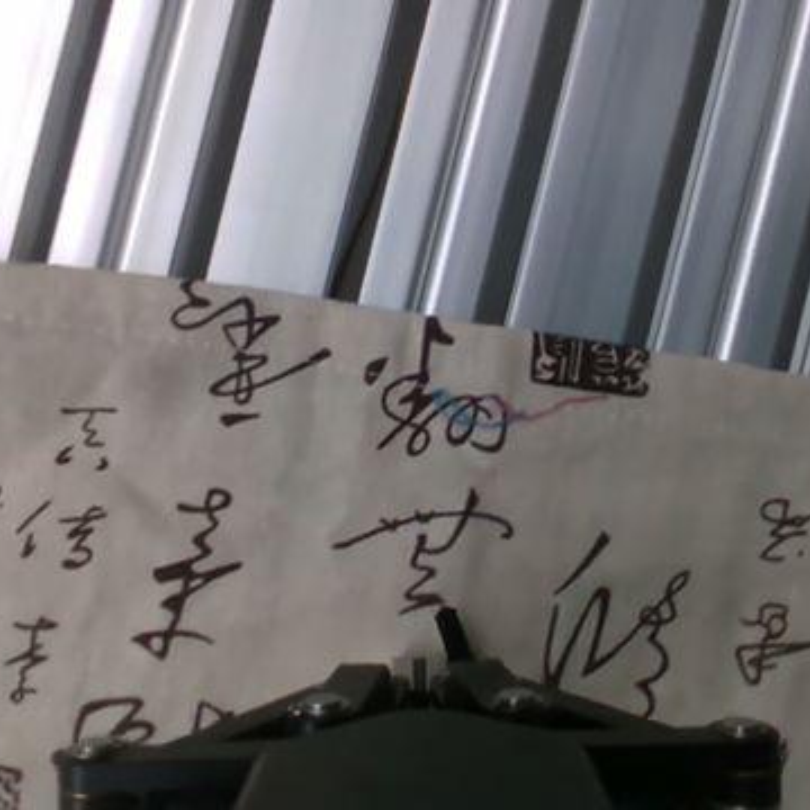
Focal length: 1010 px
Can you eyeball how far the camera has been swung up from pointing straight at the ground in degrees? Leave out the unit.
2
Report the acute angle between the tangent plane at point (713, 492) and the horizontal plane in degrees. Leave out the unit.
1
